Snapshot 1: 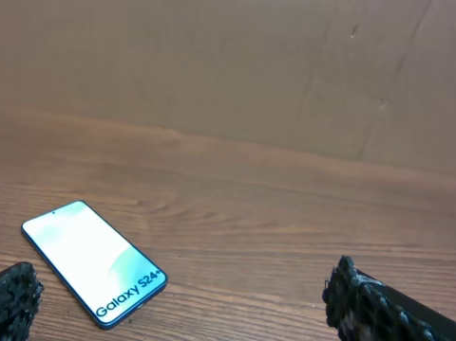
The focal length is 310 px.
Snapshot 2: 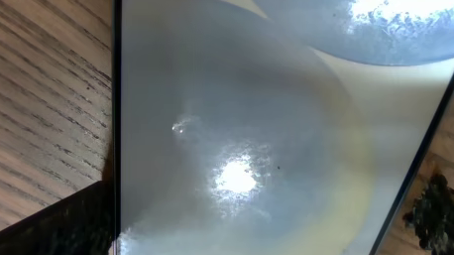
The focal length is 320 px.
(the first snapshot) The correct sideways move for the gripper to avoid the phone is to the right.
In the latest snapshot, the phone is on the right.
